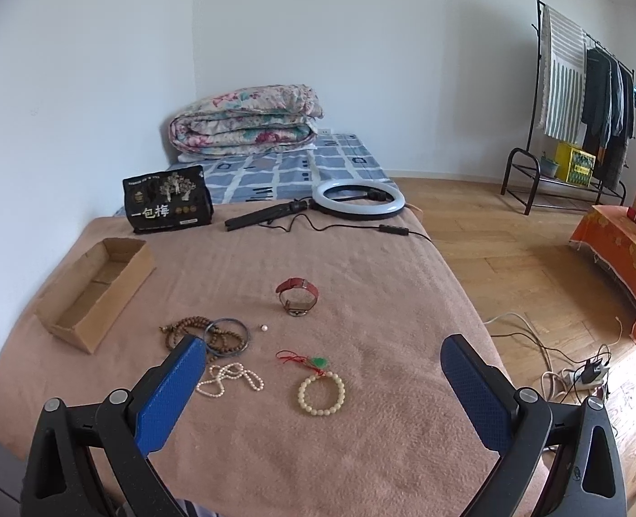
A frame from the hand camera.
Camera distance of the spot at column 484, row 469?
roughly 20.3 centimeters
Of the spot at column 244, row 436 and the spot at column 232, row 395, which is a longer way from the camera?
the spot at column 232, row 395
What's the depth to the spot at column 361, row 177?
roughly 94.7 centimeters
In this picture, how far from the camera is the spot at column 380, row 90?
roughly 147.1 centimeters
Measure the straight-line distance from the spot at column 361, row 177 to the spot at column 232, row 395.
roughly 82.8 centimeters
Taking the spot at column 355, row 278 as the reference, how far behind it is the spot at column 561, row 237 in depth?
roughly 70.0 centimeters
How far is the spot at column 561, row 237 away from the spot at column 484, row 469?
roughly 163.1 centimeters
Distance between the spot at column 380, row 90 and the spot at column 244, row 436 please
roughly 179.1 centimeters
